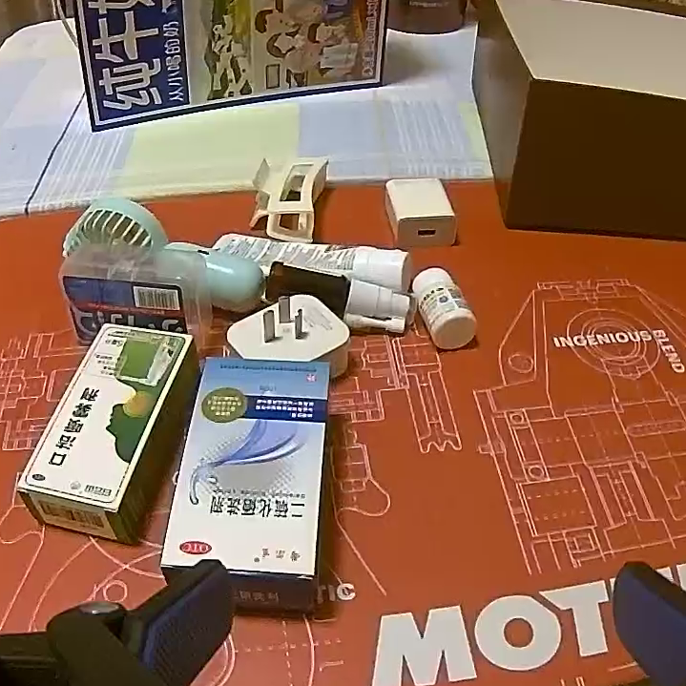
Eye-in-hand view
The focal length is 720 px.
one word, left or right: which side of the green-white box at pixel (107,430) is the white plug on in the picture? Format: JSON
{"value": "right"}
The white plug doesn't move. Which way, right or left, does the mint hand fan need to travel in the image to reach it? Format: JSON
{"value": "right"}
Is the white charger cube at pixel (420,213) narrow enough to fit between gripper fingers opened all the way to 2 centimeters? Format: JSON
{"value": false}
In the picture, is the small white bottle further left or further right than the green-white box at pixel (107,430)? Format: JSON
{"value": "right"}
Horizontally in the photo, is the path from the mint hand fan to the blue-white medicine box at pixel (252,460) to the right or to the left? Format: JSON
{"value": "right"}
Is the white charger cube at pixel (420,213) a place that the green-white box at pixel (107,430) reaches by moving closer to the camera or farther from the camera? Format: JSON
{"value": "farther"}
